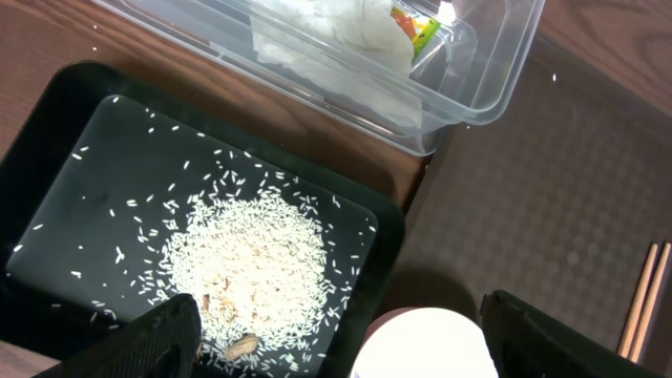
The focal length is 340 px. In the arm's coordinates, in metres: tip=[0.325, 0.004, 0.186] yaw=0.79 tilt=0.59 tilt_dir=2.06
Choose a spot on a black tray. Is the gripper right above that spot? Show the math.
Black tray: pixel (49, 330)
Spot straight below the gripper: (290, 254)
Offset right in the picture ≈ -0.171 m
Offset up in the picture ≈ -0.053 m
Picture right, in the arm's axes = (cos(yaw), sin(yaw)) = (cos(0.79), sin(0.79)) = (0.704, 0.710)
Picture up, in the arm's axes = (-sin(yaw), cos(yaw)) = (-0.710, 0.704)
Move = offset right * picture right + offset up * picture up = -0.171 * (0.704, 0.710) + (-0.053) * (-0.710, 0.704) = (-0.083, -0.159) m
New position = tip + move = (0.325, 0.004) + (-0.083, -0.159) = (0.242, -0.155) m
Length of the move = sqrt((-0.083)^2 + (-0.159)^2) = 0.179 m
Lined up (within 0.02 m)? 0.179 >= 0.02, so no
